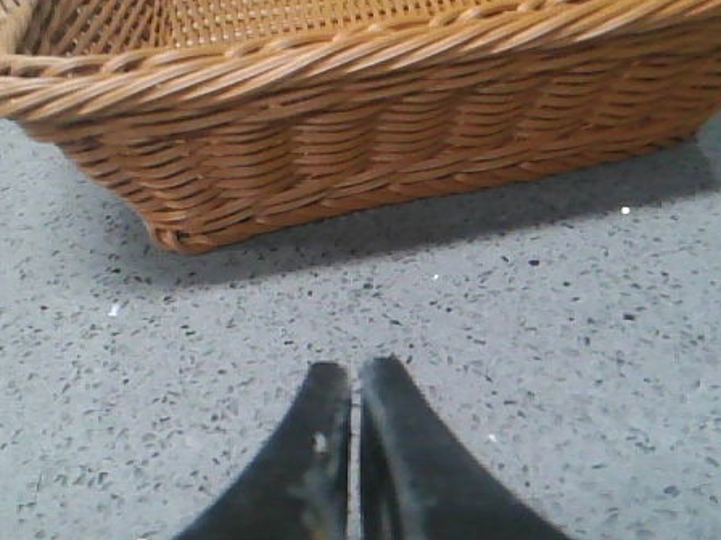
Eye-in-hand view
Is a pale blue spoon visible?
No

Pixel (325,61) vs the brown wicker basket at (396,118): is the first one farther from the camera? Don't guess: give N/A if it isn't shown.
No

